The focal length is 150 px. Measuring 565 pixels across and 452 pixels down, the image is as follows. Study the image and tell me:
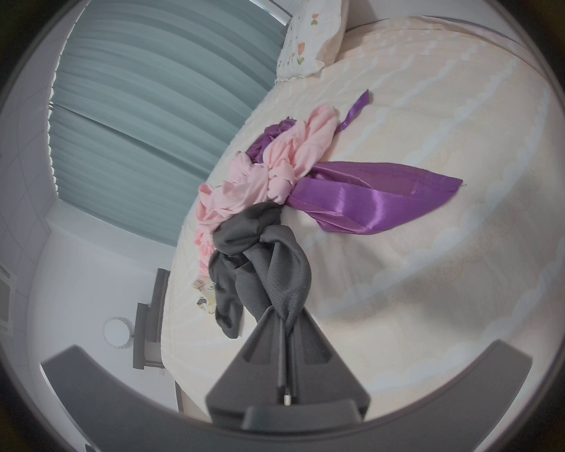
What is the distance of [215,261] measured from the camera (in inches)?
10.38

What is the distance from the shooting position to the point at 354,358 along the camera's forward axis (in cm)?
9.4

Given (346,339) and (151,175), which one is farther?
(151,175)

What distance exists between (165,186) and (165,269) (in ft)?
4.99

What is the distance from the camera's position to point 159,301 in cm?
183.7

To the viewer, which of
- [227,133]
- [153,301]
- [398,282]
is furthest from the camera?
[153,301]

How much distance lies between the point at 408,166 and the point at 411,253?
0.262 feet

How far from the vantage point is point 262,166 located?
0.751 feet

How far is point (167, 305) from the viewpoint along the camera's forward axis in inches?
34.96

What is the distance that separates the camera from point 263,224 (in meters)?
0.18

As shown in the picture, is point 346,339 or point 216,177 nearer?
point 346,339

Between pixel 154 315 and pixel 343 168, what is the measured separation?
291.5 cm

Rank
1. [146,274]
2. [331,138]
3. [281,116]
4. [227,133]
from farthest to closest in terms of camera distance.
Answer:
[146,274] > [227,133] > [281,116] > [331,138]

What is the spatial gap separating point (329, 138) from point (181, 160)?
1720 millimetres

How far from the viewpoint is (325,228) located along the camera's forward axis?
0.537 feet

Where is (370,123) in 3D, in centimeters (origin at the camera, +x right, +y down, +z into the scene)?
(11.7, -13.5, 15.8)

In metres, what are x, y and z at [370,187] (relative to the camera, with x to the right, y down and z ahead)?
(0.082, -0.036, 0.127)

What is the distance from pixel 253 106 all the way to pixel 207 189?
133.4 centimetres

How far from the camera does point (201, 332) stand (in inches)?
12.93

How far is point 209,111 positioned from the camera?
1.06 metres

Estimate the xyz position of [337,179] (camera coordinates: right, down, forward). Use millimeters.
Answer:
(64, -53, 163)

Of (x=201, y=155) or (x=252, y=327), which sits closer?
(x=252, y=327)

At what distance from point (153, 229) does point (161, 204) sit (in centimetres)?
66.9
